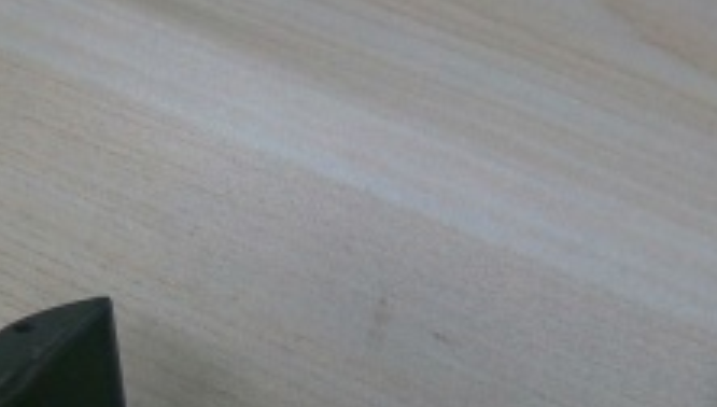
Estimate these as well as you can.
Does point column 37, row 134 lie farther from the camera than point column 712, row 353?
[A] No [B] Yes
[B]

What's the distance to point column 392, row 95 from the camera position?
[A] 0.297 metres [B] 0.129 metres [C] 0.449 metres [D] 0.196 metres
[B]

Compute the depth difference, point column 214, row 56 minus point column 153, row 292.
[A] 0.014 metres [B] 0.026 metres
[B]

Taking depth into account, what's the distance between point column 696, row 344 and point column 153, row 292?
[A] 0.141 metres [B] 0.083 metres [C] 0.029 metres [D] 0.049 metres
[B]

